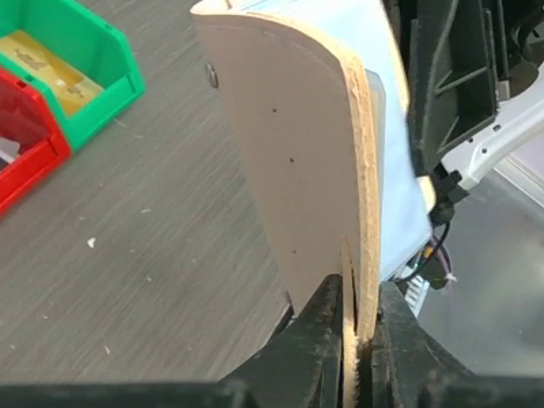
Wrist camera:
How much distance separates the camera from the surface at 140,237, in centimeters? Approximately 60.3 centimeters.
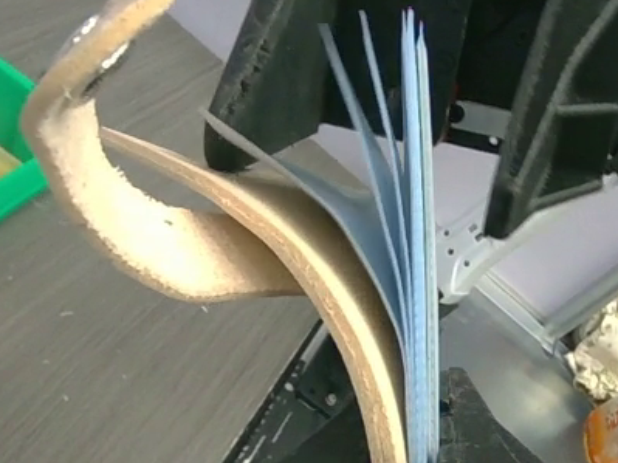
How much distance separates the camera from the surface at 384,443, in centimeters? Approximately 9.2 centimeters.
